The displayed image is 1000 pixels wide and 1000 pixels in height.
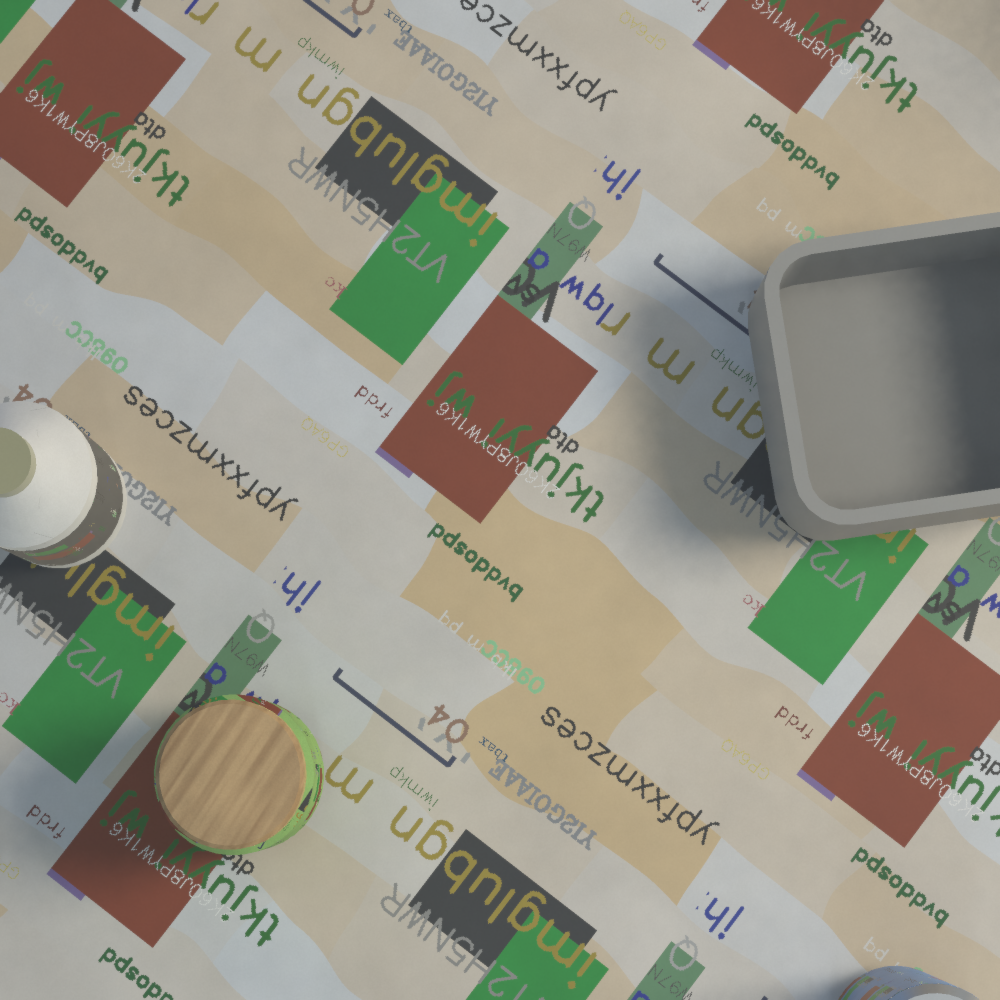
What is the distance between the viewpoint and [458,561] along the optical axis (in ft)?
4.317

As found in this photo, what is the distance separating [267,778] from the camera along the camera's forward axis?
3.951ft

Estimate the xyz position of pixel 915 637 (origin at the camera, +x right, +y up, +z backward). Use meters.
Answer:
(0.209, -0.069, -1.312)

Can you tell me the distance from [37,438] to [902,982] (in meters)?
0.469

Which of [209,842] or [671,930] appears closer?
[209,842]

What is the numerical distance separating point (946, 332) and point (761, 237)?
10.6 cm

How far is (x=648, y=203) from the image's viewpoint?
133.6cm

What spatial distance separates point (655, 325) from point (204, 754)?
1.062 feet

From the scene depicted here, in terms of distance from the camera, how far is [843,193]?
1.337 metres

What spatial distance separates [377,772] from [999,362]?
37.7 cm

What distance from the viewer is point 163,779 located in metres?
1.204

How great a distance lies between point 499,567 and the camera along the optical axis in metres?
1.316

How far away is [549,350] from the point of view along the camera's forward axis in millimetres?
1328

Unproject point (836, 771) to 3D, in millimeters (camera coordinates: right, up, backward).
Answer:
(169, -136, -1305)

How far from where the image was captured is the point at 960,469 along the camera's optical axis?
4.326 ft

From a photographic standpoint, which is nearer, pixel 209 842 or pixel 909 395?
pixel 209 842

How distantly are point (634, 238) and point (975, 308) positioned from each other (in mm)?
177

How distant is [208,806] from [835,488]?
35.7 centimetres

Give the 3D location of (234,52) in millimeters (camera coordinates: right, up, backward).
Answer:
(-137, 231, -1344)

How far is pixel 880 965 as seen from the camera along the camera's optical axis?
1.295 m
